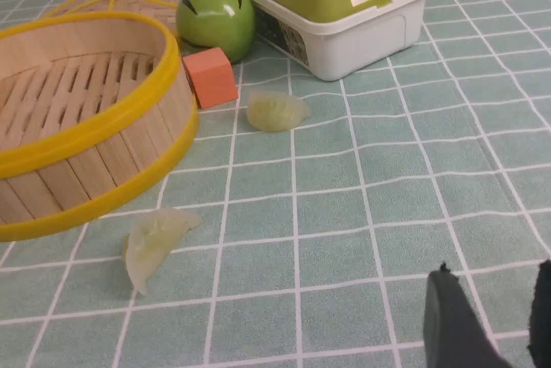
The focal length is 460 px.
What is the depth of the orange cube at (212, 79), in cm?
38.6
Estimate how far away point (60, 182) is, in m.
0.299
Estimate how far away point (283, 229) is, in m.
0.299
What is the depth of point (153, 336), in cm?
25.2
